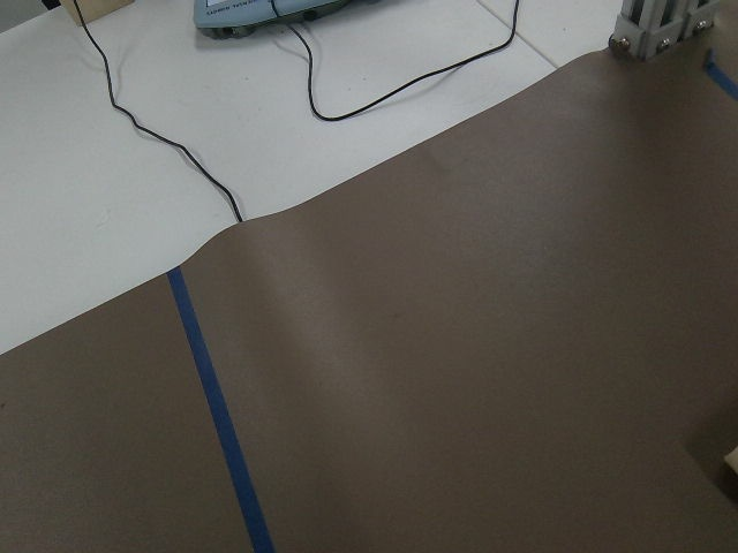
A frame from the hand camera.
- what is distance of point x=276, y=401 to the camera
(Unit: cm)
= 31.5
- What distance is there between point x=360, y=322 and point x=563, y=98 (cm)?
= 22.3
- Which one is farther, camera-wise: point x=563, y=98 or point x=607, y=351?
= point x=563, y=98
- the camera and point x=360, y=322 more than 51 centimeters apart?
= Nope.
